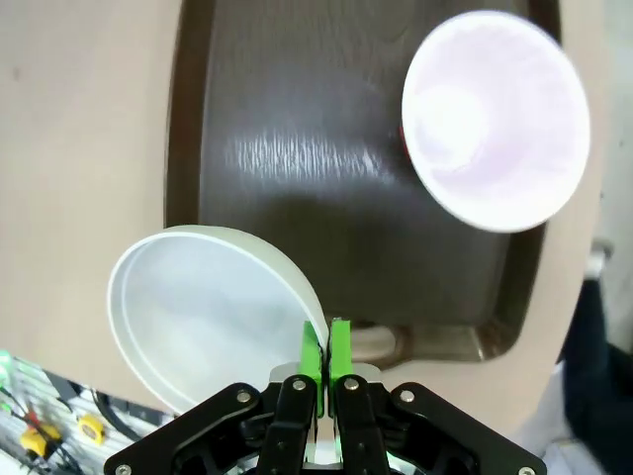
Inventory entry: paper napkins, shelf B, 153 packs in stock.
(1) Find the distance between point 441,169 and the camera. Measure in mm. Number only.
Solution: 247
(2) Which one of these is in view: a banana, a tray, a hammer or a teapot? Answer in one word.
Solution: Tray
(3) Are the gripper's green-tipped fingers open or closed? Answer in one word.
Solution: Closed
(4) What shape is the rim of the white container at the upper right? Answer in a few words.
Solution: Round, slightly oval
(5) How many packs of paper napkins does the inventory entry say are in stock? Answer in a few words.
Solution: 153 packs
(6) Can you tell me which is farther away, point 550,404 or the pale grey bowl @ 207,317?
Solution: point 550,404
